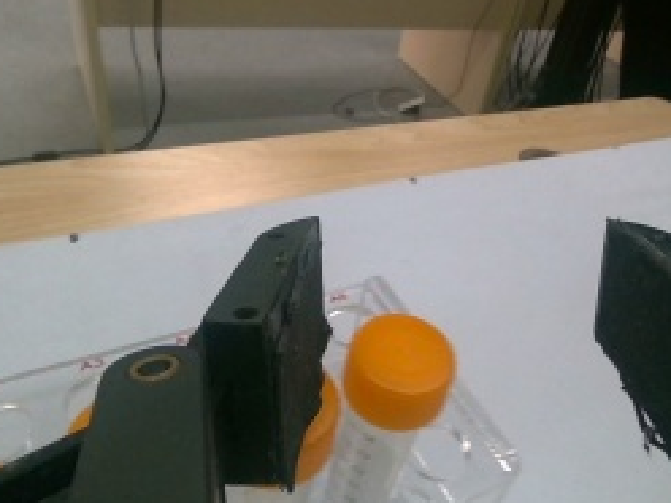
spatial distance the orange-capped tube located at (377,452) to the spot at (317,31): 2.51m
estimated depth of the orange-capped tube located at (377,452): 0.11m
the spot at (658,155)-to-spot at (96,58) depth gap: 0.97m
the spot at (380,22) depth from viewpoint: 1.59m
